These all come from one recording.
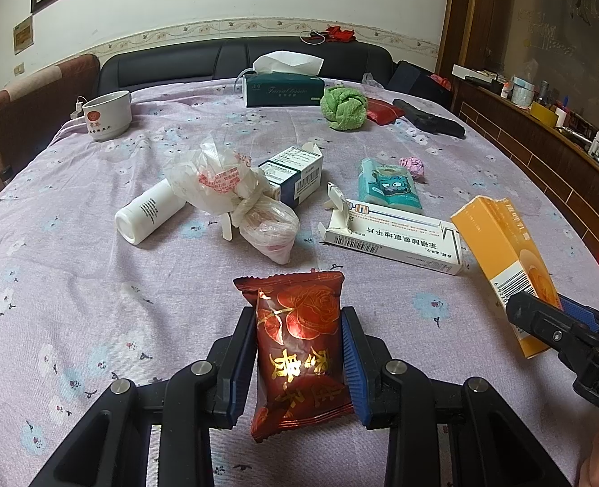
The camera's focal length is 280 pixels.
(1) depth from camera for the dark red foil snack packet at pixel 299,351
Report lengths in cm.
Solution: 9.6 cm
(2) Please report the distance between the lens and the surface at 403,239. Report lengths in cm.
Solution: 19.6 cm
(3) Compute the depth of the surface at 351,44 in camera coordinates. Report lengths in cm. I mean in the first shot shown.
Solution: 125.8 cm
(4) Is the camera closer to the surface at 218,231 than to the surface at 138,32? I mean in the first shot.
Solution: Yes
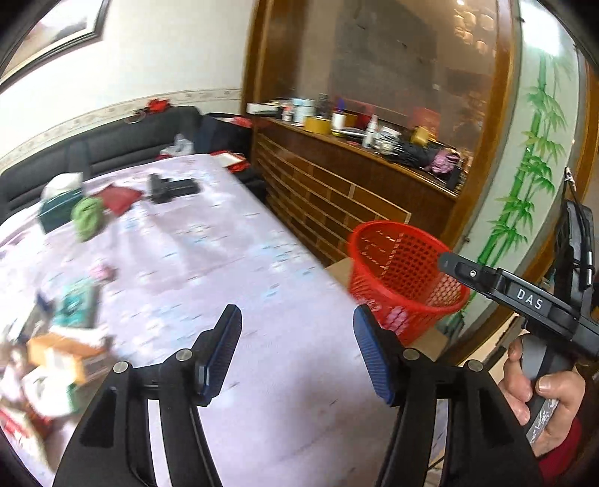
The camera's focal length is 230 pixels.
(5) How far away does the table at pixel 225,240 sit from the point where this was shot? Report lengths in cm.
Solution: 34.7 cm
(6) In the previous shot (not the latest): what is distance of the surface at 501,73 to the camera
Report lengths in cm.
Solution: 93.5 cm
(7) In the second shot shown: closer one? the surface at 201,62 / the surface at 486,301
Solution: The surface at 486,301
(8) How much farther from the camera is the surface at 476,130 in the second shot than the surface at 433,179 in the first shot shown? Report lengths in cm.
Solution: 13.5 cm
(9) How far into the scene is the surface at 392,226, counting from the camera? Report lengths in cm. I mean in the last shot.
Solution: 38.8 cm
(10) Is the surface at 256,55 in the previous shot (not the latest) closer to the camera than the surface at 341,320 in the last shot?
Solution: No
